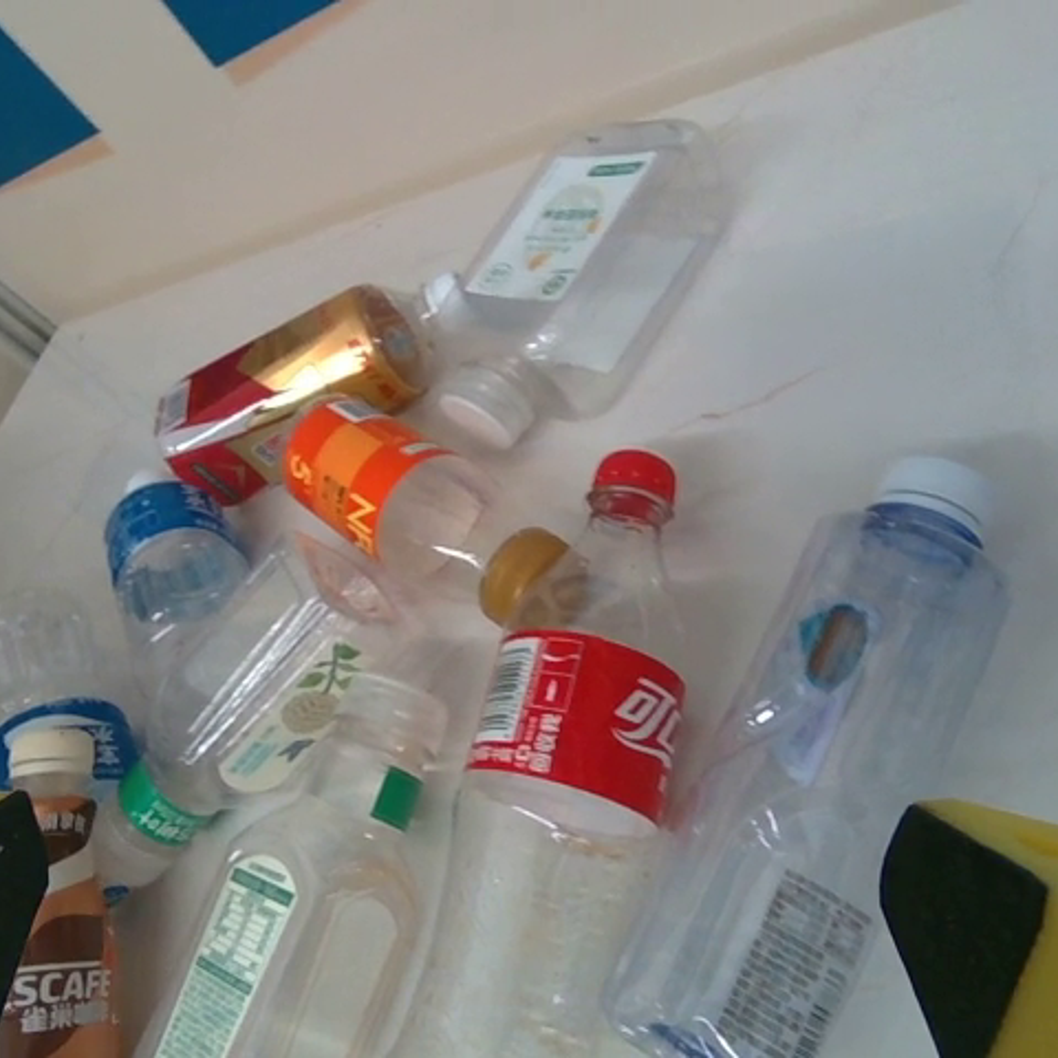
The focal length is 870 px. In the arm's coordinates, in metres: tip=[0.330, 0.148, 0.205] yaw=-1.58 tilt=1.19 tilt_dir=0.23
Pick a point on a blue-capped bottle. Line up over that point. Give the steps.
Blue-capped bottle: at (759, 924)
Where the gripper would land: (787, 1024)
Gap right in the picture ≈ -0.001 m
Gap up in the picture ≈ 0.021 m
Picture right, in the arm's axes = (cos(yaw), sin(yaw)) = (cos(-1.58), sin(-1.58)) = (-0.009, -1.000)
Picture up, in the arm's axes = (-sin(yaw), cos(yaw)) = (1.000, -0.009)
Move = gap right * picture right + gap up * picture up = -0.001 * (-0.009, -1.000) + 0.021 * (1.000, -0.009) = (0.021, 0.001) m
Goal = tip + move = (0.330, 0.148) + (0.021, 0.001) = (0.351, 0.149) m
Length of the move = sqrt(0.021^2 + 0.001^2) = 0.021 m
Lined up already (within 0.02 m)? 0.021 >= 0.02, so no
